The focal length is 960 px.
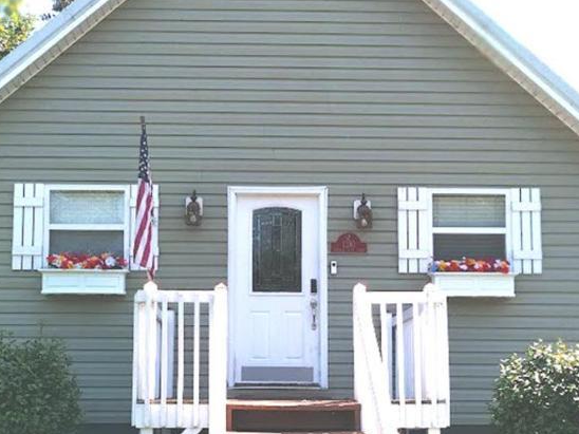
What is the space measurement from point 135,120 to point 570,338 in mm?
4964

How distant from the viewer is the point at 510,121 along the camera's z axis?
10064 mm

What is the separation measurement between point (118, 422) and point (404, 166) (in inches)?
153

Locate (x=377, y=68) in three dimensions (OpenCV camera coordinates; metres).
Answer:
(0.91, -1.54, 10.02)

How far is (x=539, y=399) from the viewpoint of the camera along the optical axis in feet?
26.2

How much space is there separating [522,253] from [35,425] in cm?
511

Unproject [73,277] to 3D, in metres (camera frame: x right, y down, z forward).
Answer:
(-2.13, 0.59, 9.36)

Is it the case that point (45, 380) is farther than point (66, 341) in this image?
No

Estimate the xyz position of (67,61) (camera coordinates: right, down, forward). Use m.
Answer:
(-2.27, -1.59, 9.77)

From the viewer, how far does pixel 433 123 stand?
10.0 meters

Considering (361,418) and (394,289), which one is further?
(394,289)

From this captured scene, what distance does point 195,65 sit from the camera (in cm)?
990

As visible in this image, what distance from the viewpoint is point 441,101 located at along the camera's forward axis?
32.9 ft

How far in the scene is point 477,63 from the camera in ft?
33.1

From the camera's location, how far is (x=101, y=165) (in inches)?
382

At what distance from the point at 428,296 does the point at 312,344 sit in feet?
6.76

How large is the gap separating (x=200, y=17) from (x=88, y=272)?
288 cm

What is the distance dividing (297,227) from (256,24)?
84.5 inches

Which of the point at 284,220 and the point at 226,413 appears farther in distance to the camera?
the point at 284,220

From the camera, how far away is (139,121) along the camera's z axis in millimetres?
9683

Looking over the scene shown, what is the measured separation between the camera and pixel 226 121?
9.86m
